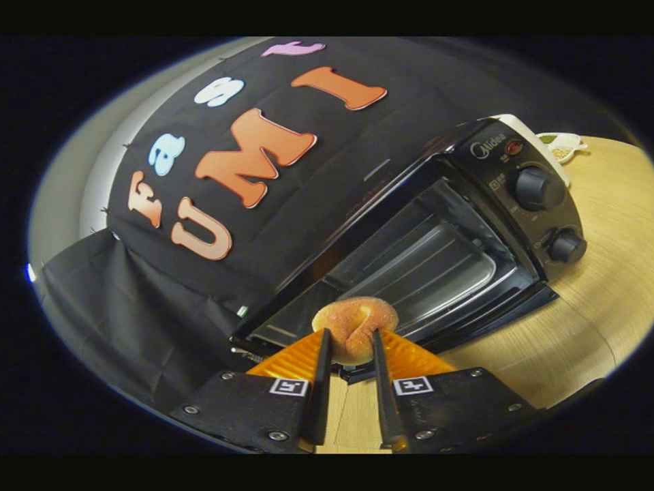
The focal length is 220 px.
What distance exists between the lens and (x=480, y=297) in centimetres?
15.7

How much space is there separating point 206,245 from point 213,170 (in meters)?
0.356

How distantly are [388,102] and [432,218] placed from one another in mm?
477

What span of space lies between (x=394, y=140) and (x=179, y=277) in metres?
1.161

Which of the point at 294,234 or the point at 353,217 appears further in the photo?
the point at 294,234

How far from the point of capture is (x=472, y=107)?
1.469 ft

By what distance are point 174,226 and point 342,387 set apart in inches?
36.50

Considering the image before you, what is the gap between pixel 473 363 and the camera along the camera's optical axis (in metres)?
0.147

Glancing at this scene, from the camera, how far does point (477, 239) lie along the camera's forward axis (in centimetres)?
17.9

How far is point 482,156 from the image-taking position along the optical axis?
0.324 ft

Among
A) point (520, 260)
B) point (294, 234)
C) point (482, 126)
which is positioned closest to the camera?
point (482, 126)

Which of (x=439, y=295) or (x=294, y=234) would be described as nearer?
(x=439, y=295)

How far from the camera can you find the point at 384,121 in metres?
0.538

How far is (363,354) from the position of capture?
128 millimetres

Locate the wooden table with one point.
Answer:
[618, 286]

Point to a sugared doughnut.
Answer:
(355, 329)

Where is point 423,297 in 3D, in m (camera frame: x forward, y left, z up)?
(0.210, -0.099, -0.062)

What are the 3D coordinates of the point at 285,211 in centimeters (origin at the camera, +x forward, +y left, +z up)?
(72.9, 13.9, 13.2)

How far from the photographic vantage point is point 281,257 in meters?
0.832
